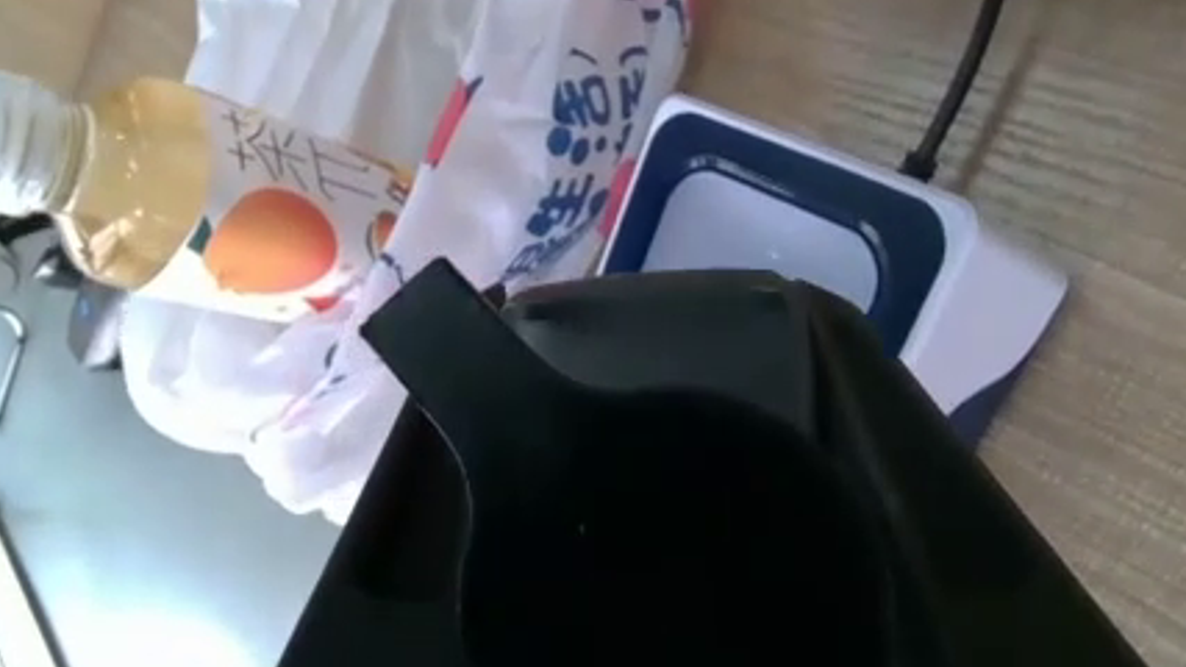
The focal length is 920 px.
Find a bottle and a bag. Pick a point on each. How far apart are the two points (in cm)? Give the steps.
Bottle: at (223, 212), depth ≈ 28.3 cm
Bag: at (581, 31), depth ≈ 26.6 cm
Offset in the image plane ≈ 12.1 cm
Depth offset = 28.3 − 26.6 = 1.7 cm
Distance = √(offset in the image plane² + depth offset²) = √(12.1² + 1.7²) = 12.2 cm
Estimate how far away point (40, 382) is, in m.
2.538
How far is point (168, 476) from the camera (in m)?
1.982
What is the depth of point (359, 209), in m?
0.318
